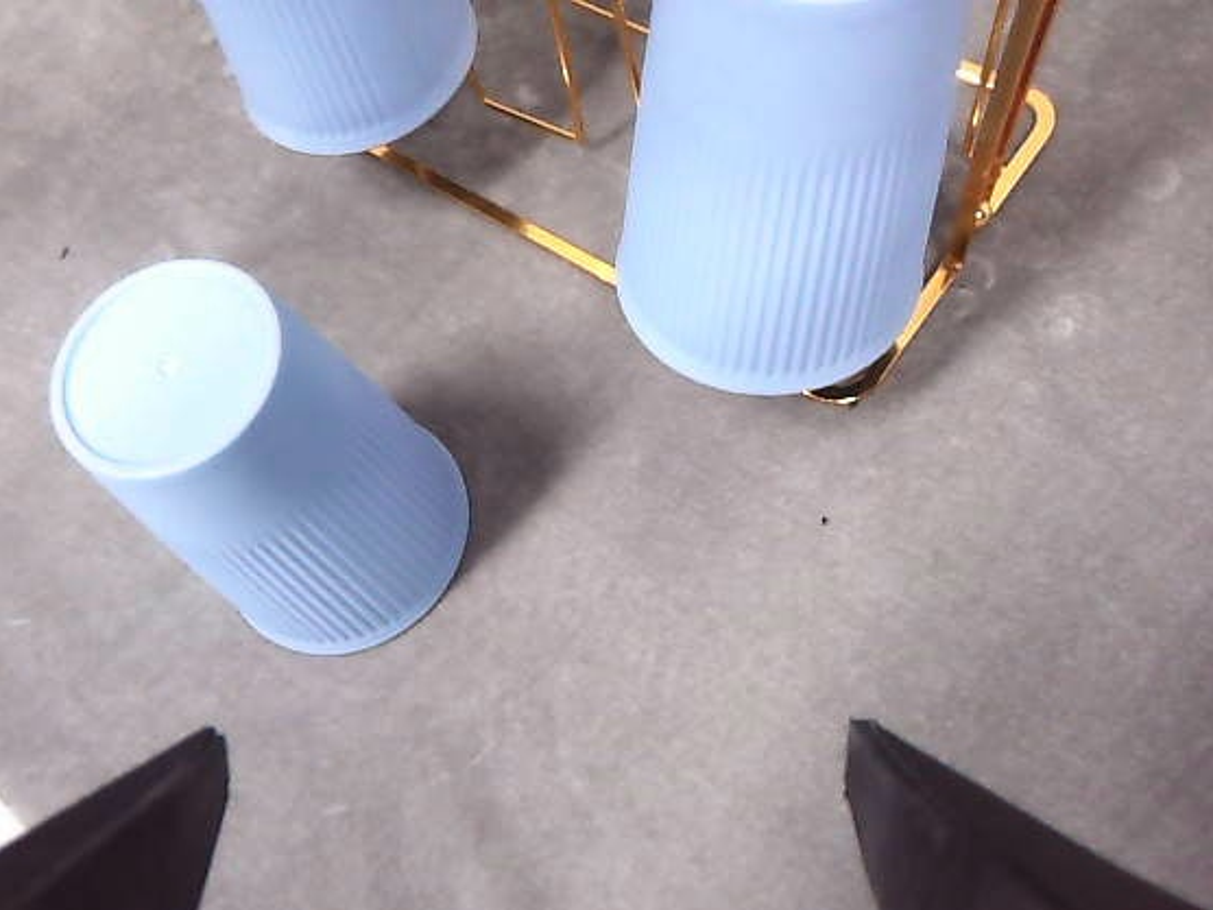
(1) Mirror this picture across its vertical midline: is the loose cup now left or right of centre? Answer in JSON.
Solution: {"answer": "right"}
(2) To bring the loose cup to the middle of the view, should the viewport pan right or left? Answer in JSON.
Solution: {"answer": "left"}
